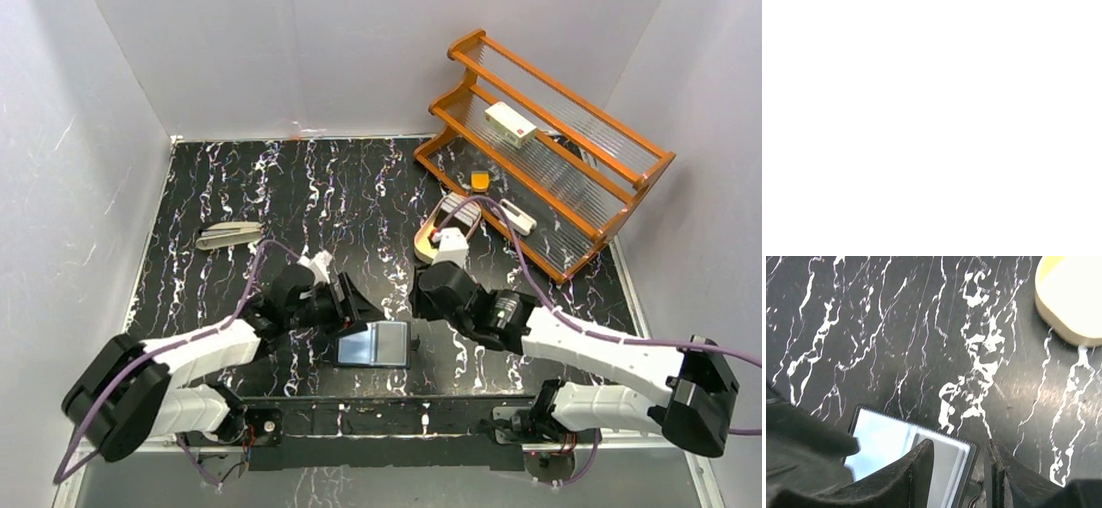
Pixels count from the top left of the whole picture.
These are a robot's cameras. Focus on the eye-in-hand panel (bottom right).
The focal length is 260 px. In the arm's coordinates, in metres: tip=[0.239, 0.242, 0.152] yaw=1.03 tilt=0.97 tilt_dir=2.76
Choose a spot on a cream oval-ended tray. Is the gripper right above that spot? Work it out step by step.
Cream oval-ended tray: at (1082, 301)
Going straight down, the gripper lands at: (989, 438)
Gap right in the picture ≈ 0.101 m
Gap up in the picture ≈ 0.143 m
Picture right, in the arm's axes = (cos(yaw), sin(yaw)) = (cos(1.03), sin(1.03)) = (0.515, 0.857)
Picture up, in the arm's axes = (-sin(yaw), cos(yaw)) = (-0.857, 0.515)
Move = gap right · picture right + gap up · picture up = 0.101 · (0.515, 0.857) + 0.143 · (-0.857, 0.515) = (-0.071, 0.160) m
Target = tip + move = (0.239, 0.242) + (-0.071, 0.160) = (0.168, 0.402) m
Length of the move = √((-0.071)² + 0.160²) = 0.175 m
Lined up (within 0.02 m)? 0.175 ≥ 0.02, so no
